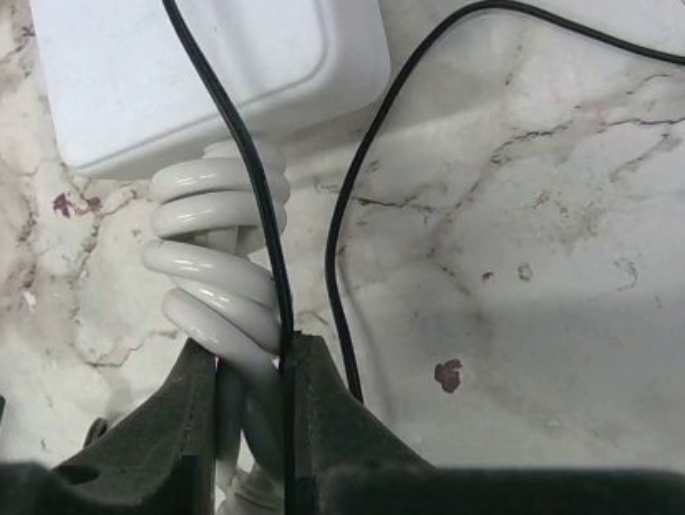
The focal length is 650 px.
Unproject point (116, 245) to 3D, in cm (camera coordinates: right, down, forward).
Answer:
(-8.0, -0.4, 22.6)

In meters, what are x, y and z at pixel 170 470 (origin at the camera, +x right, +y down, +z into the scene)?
(-0.020, 0.025, 0.074)

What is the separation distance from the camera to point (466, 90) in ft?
0.539

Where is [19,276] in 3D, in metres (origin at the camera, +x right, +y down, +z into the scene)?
(-0.131, 0.008, 0.254)

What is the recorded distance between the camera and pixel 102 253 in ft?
0.755

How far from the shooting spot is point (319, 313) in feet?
0.639

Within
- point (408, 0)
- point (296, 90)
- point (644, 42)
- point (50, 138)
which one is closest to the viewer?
point (296, 90)

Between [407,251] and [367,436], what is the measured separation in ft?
0.313

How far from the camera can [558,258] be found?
0.532 ft

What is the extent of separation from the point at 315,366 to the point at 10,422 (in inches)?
8.46

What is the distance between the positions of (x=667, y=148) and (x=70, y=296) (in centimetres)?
20.3

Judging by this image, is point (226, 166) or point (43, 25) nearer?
point (226, 166)

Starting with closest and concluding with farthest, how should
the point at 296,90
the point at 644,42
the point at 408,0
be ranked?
the point at 296,90
the point at 644,42
the point at 408,0

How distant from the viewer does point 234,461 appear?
0.387ft

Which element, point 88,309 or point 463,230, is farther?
point 88,309

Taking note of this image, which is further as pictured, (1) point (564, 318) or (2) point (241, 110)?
(1) point (564, 318)

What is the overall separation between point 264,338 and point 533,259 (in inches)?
2.91

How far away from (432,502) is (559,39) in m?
0.142

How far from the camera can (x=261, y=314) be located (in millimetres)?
129

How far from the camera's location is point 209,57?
0.427ft

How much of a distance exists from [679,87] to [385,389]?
0.347ft

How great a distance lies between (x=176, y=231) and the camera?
132mm

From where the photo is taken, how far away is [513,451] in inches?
6.94
